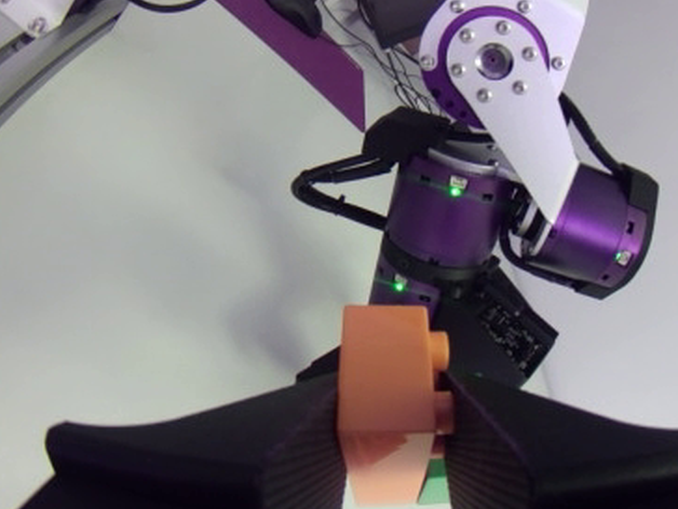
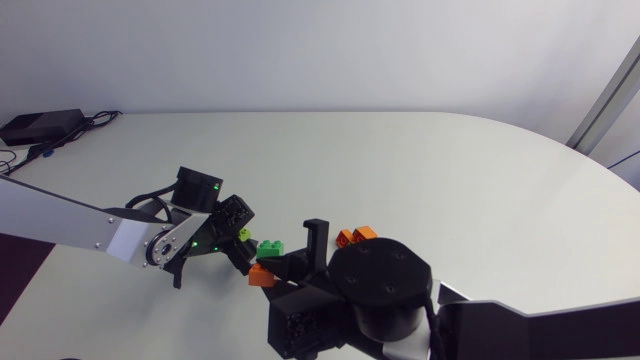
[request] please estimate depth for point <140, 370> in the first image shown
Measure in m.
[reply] 0.199
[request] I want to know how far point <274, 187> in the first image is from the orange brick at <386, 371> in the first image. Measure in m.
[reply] 0.288
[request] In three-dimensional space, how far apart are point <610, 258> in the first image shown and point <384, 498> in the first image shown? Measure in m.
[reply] 0.139
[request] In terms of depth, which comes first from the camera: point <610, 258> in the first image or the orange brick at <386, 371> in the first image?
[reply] orange brick at <386, 371> in the first image
